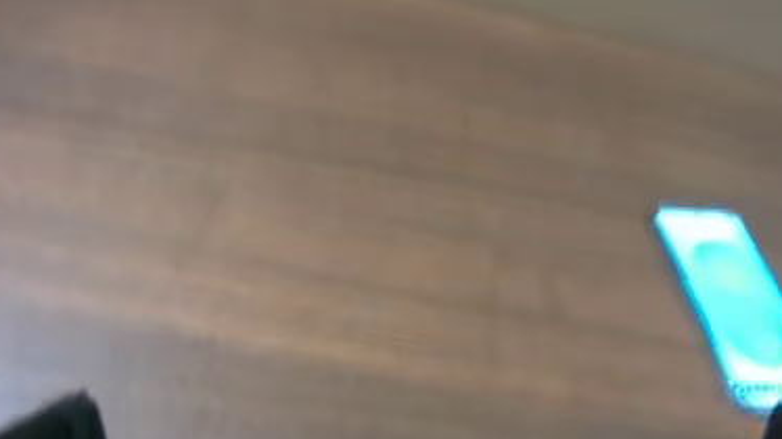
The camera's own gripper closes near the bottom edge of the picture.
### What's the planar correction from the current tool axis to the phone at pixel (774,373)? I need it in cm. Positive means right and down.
[+19, +19]

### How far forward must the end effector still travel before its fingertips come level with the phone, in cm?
23

